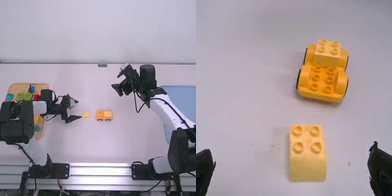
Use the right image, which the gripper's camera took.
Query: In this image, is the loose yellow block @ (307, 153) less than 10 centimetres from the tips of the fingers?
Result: Yes.
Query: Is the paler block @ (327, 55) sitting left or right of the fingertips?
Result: Right.
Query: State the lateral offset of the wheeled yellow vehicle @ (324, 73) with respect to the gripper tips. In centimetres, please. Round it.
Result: Right by 4 centimetres.
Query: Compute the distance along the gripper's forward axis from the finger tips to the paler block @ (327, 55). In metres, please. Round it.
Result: Around 0.13 metres.
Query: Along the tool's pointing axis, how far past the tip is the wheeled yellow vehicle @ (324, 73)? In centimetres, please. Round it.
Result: Around 13 centimetres.
